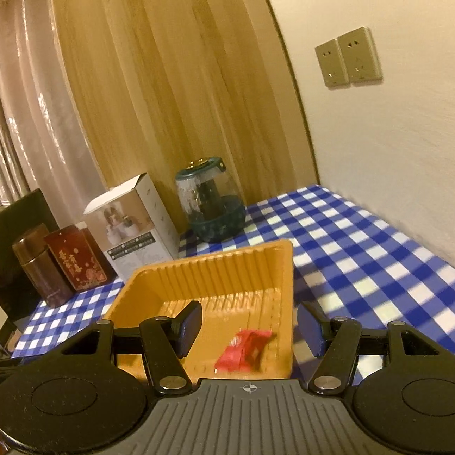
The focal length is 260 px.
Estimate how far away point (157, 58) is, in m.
0.460
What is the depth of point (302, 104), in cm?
58.3
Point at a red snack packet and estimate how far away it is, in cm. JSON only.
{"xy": [239, 356], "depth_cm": 26.7}
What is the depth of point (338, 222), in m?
0.492
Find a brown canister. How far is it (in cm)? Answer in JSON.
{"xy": [39, 267], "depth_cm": 48.3}
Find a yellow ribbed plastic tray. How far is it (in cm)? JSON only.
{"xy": [243, 288], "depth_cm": 39.8}
